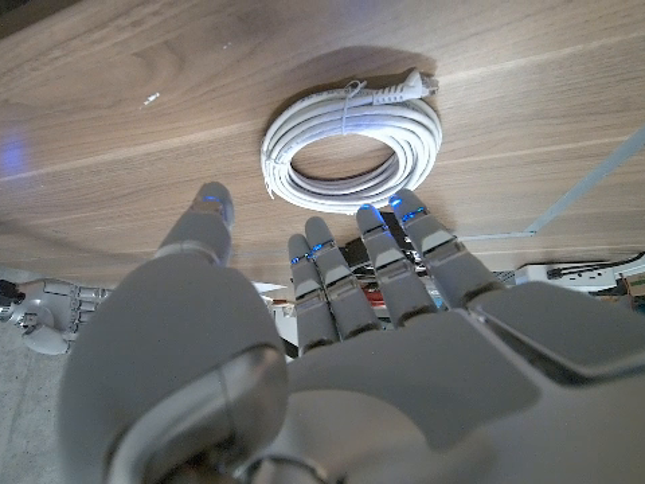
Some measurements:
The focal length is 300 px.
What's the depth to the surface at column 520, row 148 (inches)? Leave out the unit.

11.6

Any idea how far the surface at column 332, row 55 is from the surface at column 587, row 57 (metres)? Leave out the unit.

0.156

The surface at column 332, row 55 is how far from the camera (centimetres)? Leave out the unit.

19.6

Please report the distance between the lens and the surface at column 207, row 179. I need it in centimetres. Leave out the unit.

32.8

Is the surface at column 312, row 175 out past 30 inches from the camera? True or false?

False

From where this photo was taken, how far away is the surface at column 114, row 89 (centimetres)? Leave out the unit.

20.9

